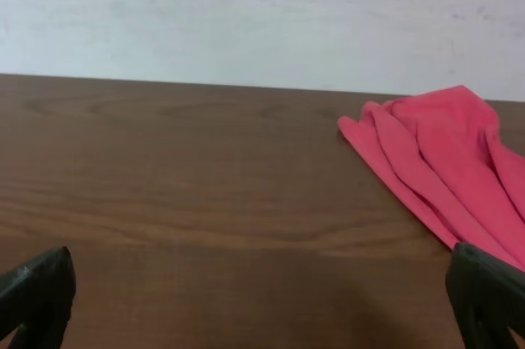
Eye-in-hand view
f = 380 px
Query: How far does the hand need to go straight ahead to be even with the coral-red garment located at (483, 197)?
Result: Approximately 0.24 m.
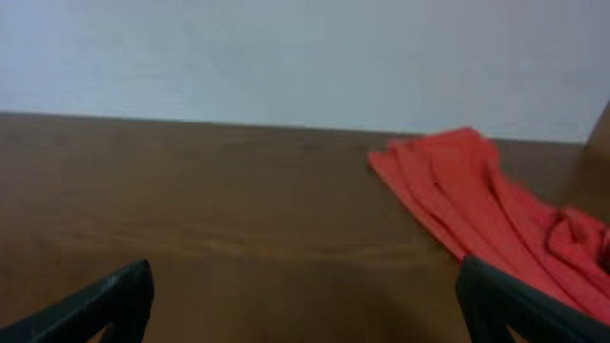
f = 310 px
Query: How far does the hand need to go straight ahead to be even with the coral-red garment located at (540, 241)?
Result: Approximately 0.21 m.
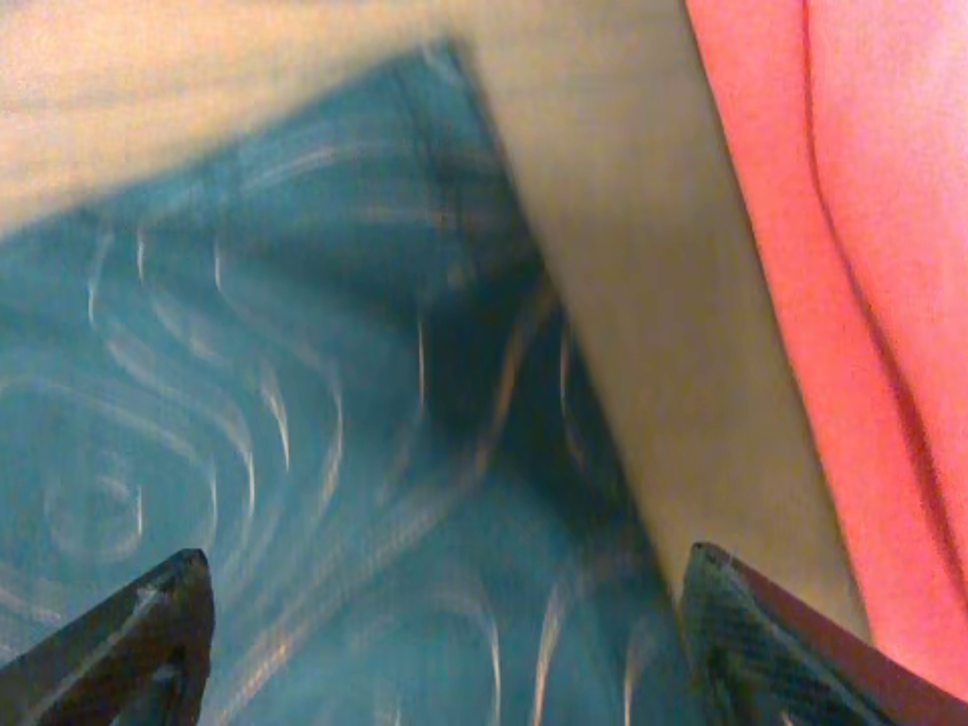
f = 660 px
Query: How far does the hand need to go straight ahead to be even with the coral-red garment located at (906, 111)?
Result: Approximately 0.09 m.
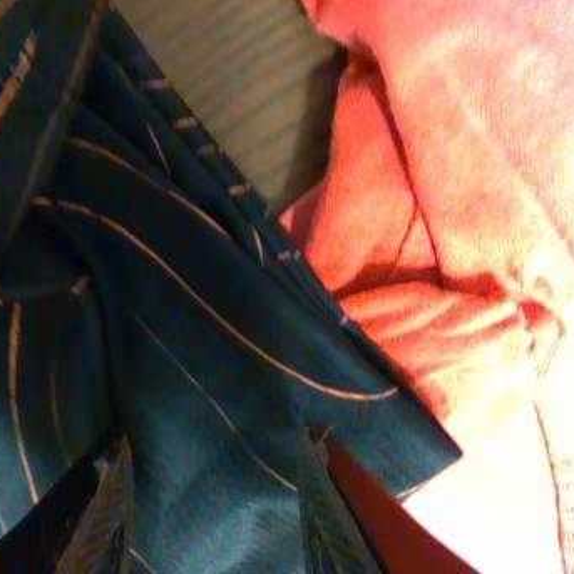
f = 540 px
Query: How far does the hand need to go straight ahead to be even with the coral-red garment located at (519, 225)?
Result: Approximately 0.03 m.
